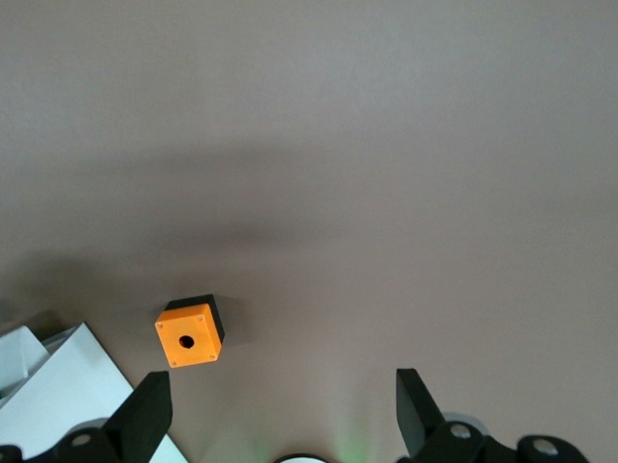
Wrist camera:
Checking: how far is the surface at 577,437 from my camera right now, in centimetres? 69.2 cm
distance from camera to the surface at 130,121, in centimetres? 50.7 cm
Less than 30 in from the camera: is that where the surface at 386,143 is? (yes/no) yes
